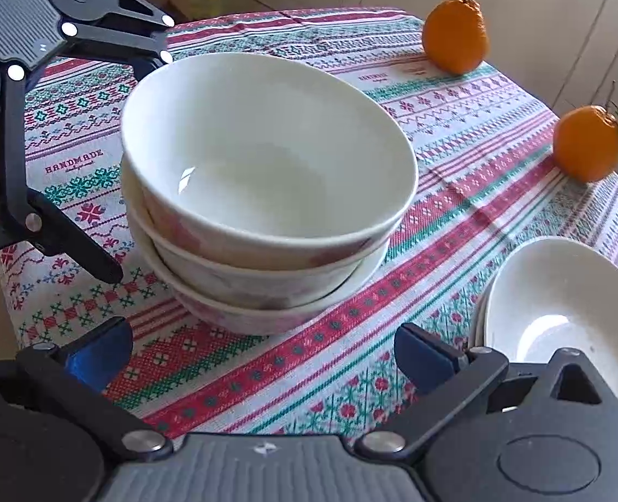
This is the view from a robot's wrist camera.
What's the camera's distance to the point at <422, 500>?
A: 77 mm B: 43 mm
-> B
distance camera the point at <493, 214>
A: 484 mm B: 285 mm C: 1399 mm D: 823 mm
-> B
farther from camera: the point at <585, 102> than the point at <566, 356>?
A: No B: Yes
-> B
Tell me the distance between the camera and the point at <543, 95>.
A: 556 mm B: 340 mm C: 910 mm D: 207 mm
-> C
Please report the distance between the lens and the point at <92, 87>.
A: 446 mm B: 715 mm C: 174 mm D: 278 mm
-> D
